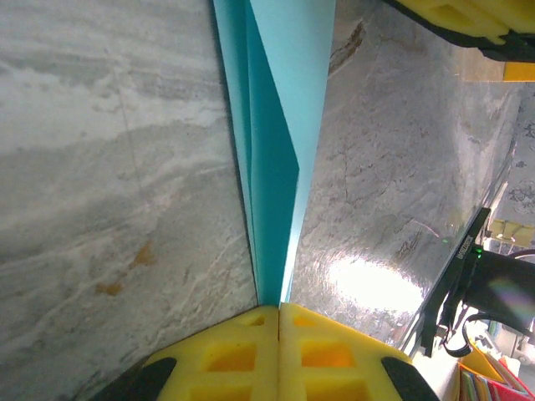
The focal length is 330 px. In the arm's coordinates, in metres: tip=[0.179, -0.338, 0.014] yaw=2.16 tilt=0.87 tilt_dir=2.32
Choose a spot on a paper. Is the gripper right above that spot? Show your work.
Paper: at (276, 41)
Spot straight below the gripper: (267, 319)
Offset right in the image ≈ -0.001 m
Offset up in the image ≈ 0.073 m
Image right, in the arm's axes = (cos(yaw), sin(yaw)) = (cos(2.16), sin(2.16)) = (-0.556, 0.831)
Image up, in the arm's axes = (-sin(yaw), cos(yaw)) = (-0.831, -0.556)
Move = offset right · image right + offset up · image up = -0.001 · (-0.556, 0.831) + 0.073 · (-0.831, -0.556) = (-0.060, -0.041) m
Target = tip + move = (0.179, -0.338) + (-0.060, -0.041) = (0.119, -0.379) m
Length of the move = √((-0.060)² + (-0.041)²) = 0.073 m
Lined up (within 0.02 m)? 0.073 ≥ 0.02, so no
